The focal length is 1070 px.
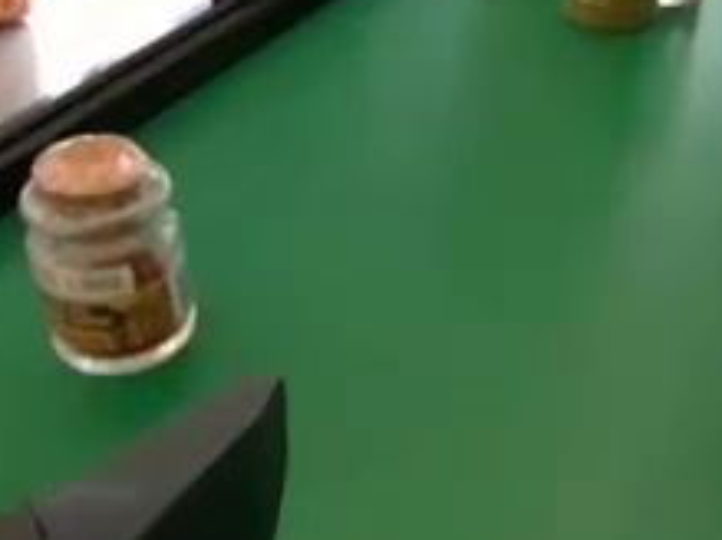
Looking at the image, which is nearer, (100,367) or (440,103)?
(100,367)

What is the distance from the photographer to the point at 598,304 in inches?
12.90

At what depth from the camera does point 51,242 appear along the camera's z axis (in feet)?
0.94

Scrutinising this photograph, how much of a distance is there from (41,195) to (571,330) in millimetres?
154

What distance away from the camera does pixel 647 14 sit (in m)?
0.48

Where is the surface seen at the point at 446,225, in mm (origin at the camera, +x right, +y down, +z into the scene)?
(30, -15, 365)

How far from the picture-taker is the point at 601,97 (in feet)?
1.42

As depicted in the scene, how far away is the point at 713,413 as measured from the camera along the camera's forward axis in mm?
289

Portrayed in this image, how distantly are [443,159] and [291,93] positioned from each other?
0.08m

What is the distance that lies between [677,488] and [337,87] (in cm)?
23.8

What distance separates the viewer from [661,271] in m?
0.34

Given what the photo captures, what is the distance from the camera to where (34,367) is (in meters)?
0.32

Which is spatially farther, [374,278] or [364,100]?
[364,100]

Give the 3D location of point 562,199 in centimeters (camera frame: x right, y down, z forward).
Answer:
(7.2, -2.5, 37.3)

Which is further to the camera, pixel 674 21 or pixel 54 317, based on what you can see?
pixel 674 21

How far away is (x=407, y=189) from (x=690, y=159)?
10.9 centimetres

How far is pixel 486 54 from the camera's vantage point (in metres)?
0.46

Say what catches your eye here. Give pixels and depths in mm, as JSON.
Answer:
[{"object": "small spice jar", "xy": [103, 255], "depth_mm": 288}]
